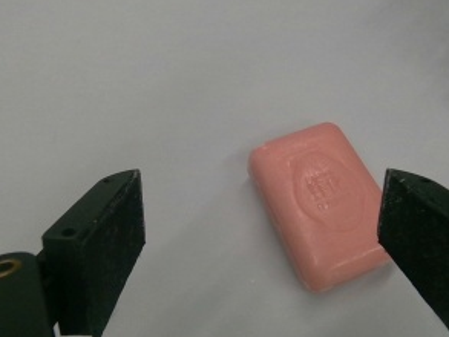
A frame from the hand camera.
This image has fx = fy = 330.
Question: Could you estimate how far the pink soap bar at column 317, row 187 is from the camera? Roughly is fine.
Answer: 6 inches

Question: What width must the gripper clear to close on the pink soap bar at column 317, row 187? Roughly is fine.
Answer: 2 inches

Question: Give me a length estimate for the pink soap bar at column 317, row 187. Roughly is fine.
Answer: 3 inches

